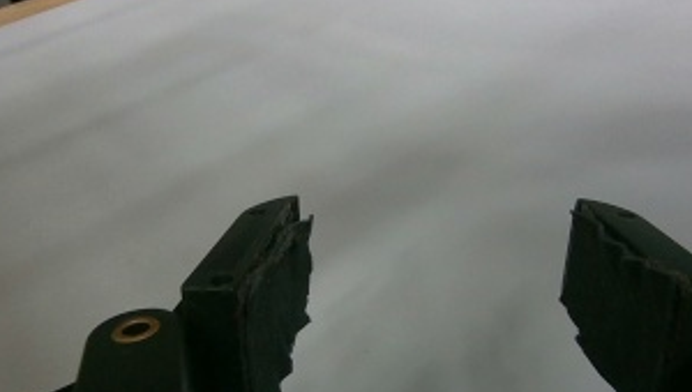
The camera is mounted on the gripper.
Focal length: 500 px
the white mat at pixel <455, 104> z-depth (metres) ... 0.274
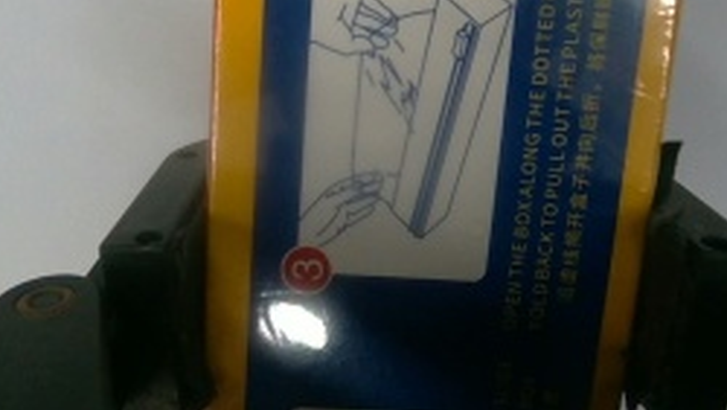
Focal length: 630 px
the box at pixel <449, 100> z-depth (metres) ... 0.078
